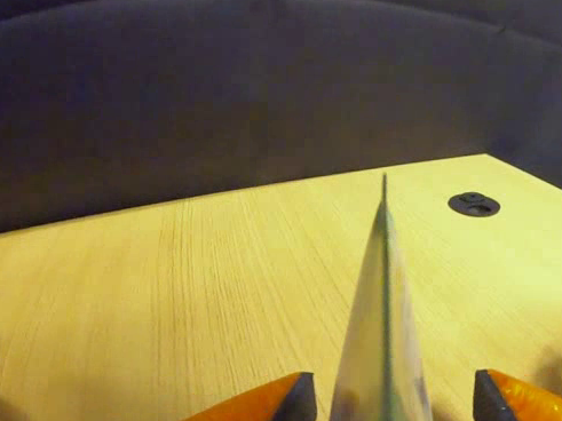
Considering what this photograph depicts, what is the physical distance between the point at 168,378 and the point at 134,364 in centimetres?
2.9

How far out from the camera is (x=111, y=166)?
0.336 metres

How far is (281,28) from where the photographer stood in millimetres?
294

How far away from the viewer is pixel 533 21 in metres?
0.326

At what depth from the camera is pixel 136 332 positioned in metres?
0.232

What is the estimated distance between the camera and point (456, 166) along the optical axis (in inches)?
16.34

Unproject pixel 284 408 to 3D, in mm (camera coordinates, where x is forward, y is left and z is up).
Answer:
(110, 4, -77)

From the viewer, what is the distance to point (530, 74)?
0.370 metres

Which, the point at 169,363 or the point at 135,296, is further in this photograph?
the point at 135,296

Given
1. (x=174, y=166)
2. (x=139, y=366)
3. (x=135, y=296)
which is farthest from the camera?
(x=174, y=166)

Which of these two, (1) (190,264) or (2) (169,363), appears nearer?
(2) (169,363)

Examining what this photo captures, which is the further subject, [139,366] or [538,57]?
[538,57]

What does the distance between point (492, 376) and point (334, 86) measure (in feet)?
1.025

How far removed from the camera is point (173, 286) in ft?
0.902

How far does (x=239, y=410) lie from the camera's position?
0.110 m

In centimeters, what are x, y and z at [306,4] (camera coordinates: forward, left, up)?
(28.5, -0.8, 21.1)

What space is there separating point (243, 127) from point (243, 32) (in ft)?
0.333

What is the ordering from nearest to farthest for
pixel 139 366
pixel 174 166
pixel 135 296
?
pixel 139 366
pixel 135 296
pixel 174 166

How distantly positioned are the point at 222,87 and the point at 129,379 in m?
0.271

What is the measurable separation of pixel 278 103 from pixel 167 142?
0.114 meters

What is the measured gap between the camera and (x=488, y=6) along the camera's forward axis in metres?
0.310

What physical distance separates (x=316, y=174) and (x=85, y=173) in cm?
25.1

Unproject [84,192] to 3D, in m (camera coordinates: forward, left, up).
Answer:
(0.345, 0.210, 0.020)
